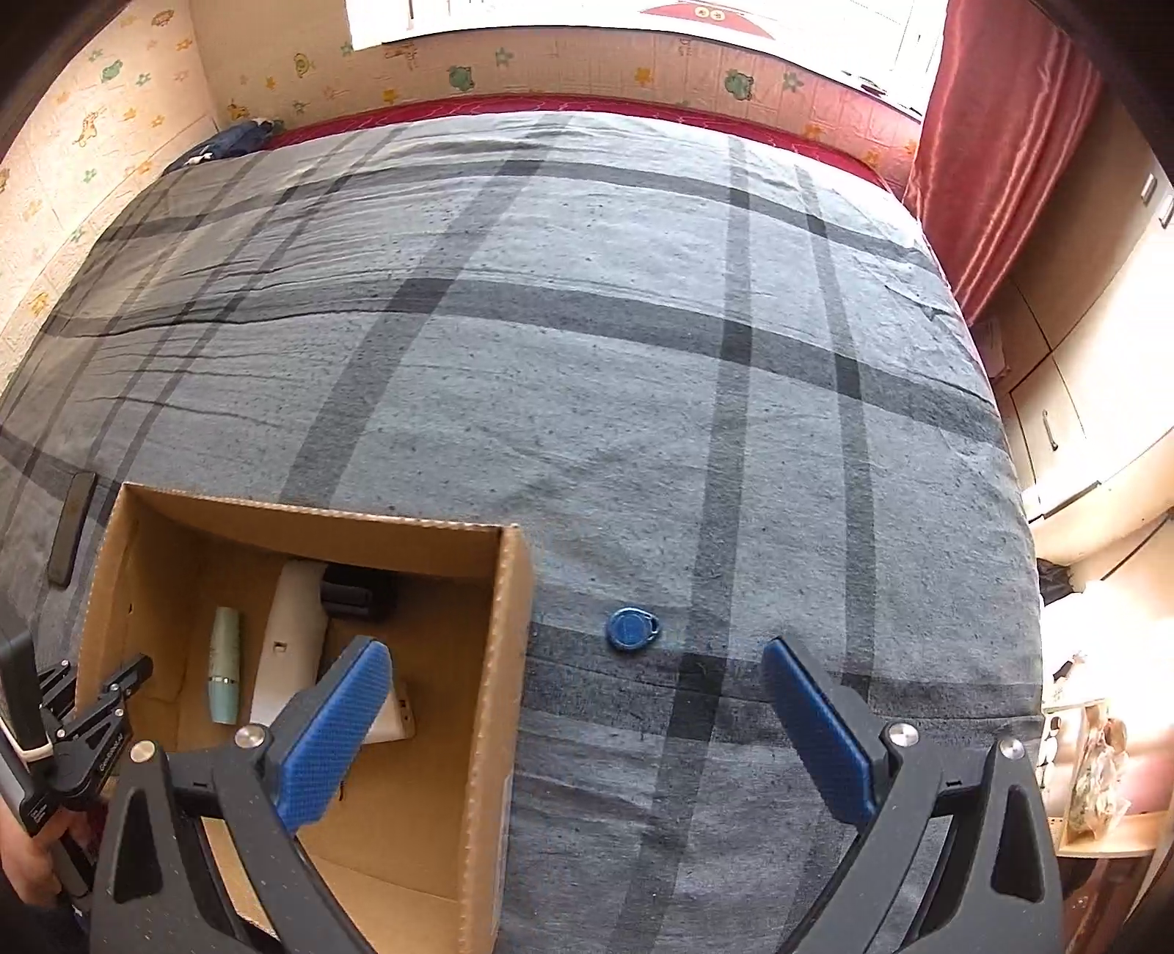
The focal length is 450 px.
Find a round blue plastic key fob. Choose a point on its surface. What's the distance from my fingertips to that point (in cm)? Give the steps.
Where the fingertips would meet: pixel (583, 633), depth ≈ 12.9 cm
Round blue plastic key fob: pixel (629, 627), depth ≈ 27.2 cm
Forward = object depth - fingertip depth = 27.2 - 12.9 = 14.3 cm
Right of the fingertips ≈ 3.0 cm
Down from the fingertips ≈ 3.7 cm
Distance = √(forward² + right² + down²) = √(14.3² + 3.0² + 3.7²) = 15.1 cm
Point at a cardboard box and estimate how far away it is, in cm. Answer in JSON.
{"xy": [409, 853], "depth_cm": 20.9}
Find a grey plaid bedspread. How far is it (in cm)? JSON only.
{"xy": [695, 356], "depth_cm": 36.6}
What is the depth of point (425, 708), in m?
0.249
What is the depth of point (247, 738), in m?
0.061
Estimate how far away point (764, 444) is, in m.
0.332
